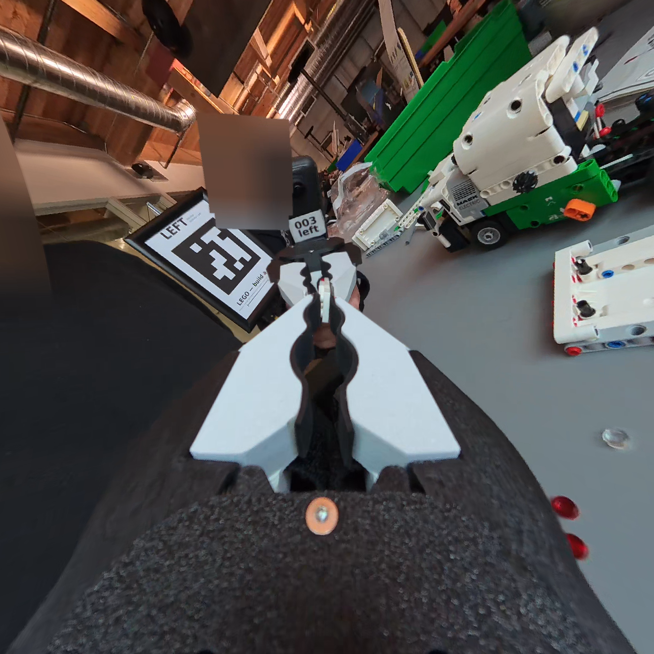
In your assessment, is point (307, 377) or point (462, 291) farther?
point (307, 377)

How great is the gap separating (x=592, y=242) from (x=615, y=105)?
167 millimetres

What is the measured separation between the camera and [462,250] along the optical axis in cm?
29.2

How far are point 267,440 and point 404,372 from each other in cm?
4.5

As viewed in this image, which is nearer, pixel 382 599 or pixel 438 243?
pixel 382 599

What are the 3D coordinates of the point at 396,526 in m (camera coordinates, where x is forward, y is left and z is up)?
(0.048, -0.012, -0.035)

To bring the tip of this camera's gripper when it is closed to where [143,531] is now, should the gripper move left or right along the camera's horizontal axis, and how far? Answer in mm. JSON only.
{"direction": "left", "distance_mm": 33}

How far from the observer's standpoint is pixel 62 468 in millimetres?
180

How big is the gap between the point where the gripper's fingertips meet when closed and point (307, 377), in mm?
369

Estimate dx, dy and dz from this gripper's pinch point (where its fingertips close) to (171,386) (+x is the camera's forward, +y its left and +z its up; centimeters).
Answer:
(10.8, 14.7, -7.1)

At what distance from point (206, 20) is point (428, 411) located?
14.995 feet

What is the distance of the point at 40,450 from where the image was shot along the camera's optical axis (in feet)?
0.589

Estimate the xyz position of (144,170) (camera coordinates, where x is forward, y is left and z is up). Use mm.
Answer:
(3570, 2373, 2041)

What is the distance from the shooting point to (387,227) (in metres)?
0.532

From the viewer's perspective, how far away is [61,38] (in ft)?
8.242

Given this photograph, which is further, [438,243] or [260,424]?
[438,243]

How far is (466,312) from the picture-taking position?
0.757 ft

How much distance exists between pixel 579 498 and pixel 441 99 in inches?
23.30

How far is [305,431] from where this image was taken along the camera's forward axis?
0.075 m

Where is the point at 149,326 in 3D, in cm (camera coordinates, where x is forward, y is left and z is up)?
(29.3, 18.9, 0.1)

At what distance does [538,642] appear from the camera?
1.46 inches

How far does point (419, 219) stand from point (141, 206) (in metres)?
4.266

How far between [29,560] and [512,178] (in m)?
0.376

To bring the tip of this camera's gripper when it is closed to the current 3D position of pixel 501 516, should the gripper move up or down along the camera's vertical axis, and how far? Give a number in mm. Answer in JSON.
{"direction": "down", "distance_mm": 52}

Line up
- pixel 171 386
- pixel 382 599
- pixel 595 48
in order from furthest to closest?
pixel 595 48 → pixel 171 386 → pixel 382 599

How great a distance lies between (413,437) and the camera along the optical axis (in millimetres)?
67

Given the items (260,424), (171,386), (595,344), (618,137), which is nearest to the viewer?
(260,424)
